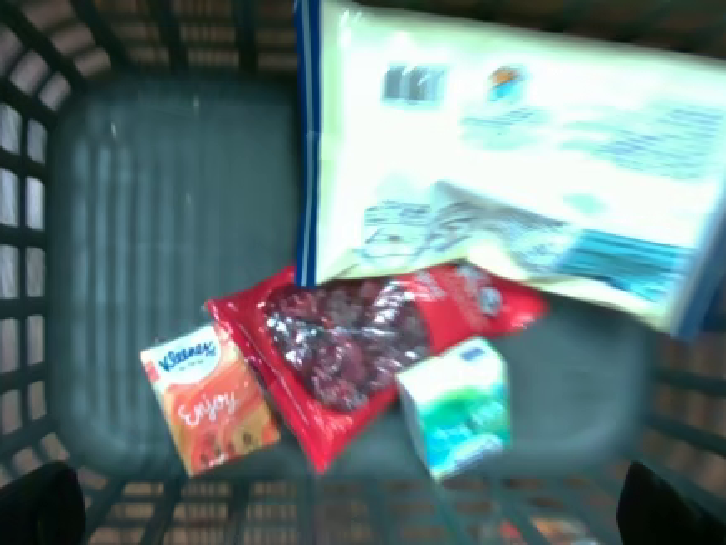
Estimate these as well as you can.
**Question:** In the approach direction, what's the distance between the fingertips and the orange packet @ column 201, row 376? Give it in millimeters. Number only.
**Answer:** 168

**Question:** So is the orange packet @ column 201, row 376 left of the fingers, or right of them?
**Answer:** left

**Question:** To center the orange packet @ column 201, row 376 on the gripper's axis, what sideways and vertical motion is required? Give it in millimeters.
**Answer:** left by 79, then down by 90

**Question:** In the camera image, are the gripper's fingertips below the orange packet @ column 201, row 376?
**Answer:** yes

